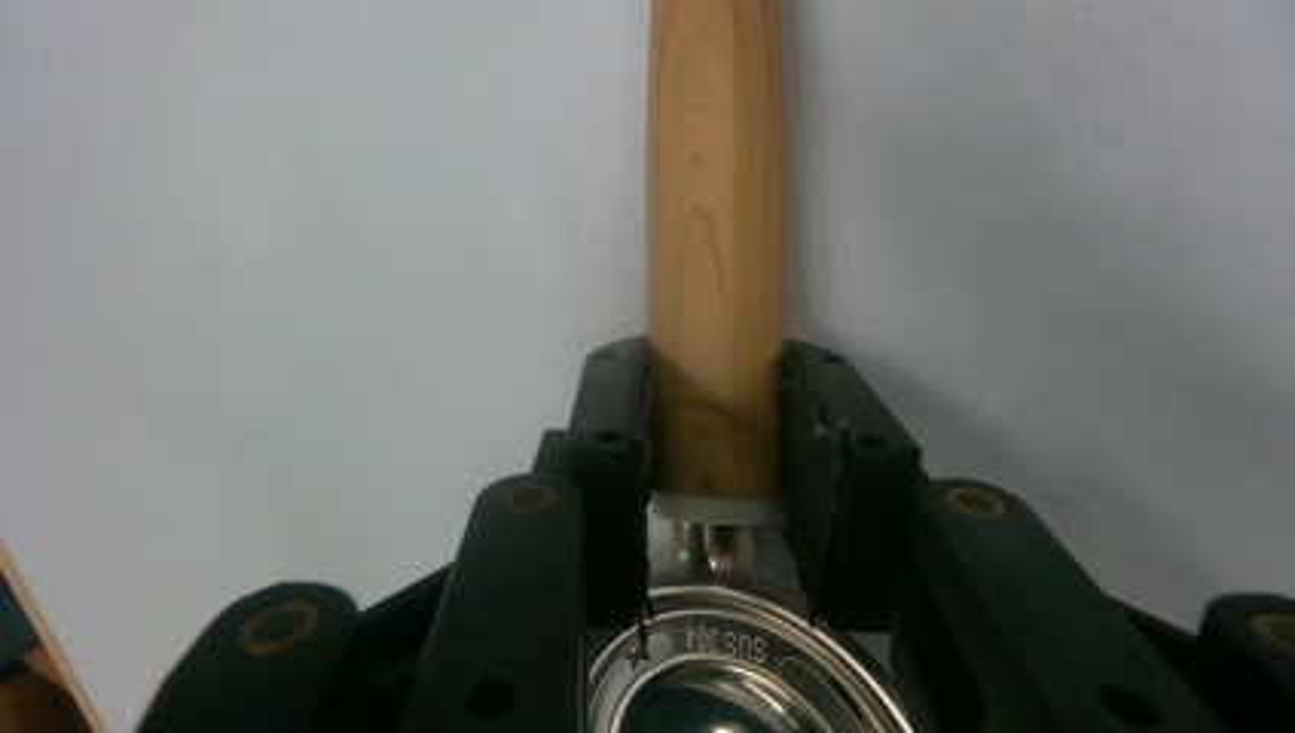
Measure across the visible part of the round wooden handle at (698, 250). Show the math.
Physical size ≈ 1.9 cm
Edges: (649, 250), (783, 250)
Apparent size = 783 − 649 = 134 px
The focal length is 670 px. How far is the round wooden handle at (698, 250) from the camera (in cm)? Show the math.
Distance from the camera = focal length × physical size / apparent size = 670 × 1.9 / 134 = 9.5 cm
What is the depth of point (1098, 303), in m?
0.103
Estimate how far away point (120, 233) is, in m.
0.148
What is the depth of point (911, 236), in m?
0.109
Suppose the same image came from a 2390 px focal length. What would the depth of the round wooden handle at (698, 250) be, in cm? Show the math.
Distance from the camera = focal length × physical size / apparent size = 2390 × 1.9 / 134 = 33.9 cm
